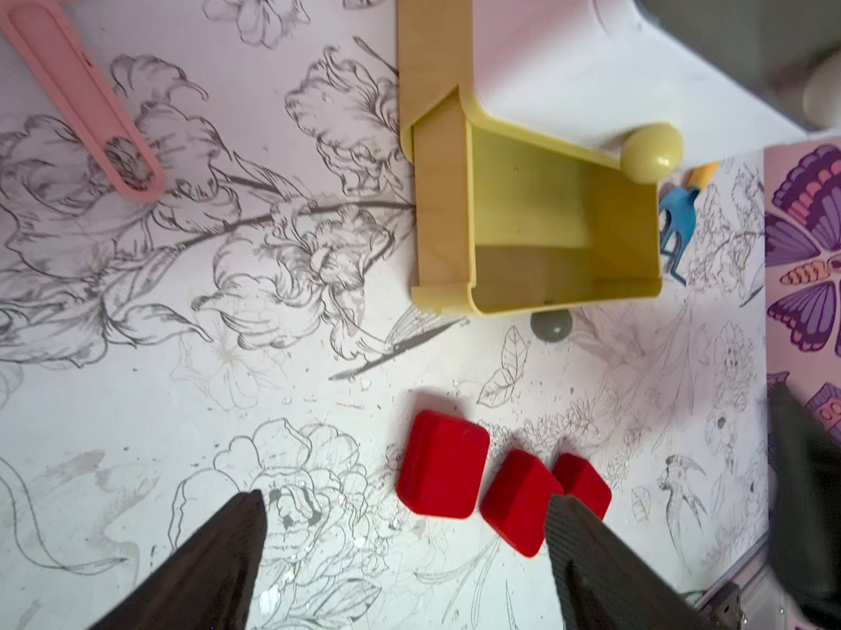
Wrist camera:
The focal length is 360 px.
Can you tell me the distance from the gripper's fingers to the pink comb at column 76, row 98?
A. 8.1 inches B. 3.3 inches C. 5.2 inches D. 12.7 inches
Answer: A
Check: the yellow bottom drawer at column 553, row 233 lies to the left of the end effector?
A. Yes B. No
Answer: B
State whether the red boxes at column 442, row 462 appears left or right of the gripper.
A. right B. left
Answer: A
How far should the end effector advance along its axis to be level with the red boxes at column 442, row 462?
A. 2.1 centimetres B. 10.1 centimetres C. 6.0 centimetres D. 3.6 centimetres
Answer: B
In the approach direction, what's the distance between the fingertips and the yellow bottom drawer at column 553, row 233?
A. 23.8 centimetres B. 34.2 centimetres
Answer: A
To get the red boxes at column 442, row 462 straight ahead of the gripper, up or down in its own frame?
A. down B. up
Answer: A
